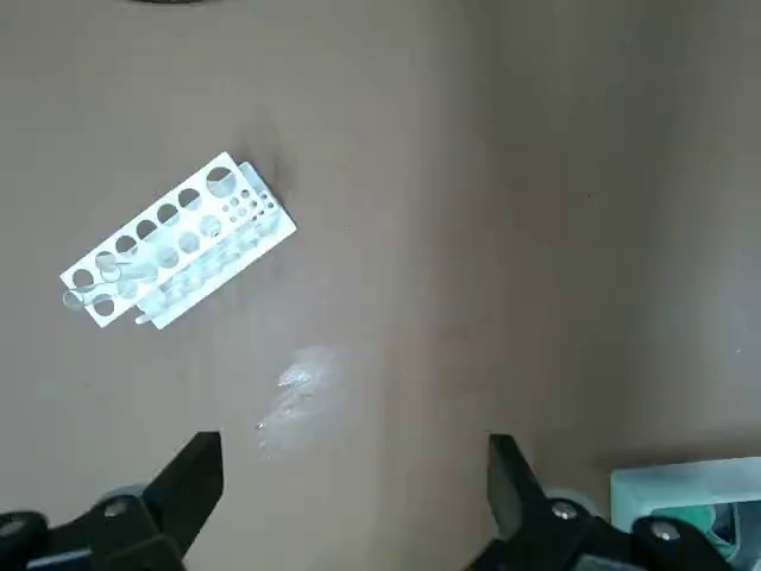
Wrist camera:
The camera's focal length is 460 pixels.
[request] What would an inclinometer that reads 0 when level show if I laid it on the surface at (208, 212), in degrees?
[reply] 3
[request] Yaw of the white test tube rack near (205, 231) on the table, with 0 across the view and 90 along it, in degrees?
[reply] 34
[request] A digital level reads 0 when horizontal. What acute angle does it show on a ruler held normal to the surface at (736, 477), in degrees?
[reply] 3
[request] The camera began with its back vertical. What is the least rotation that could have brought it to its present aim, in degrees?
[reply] 81
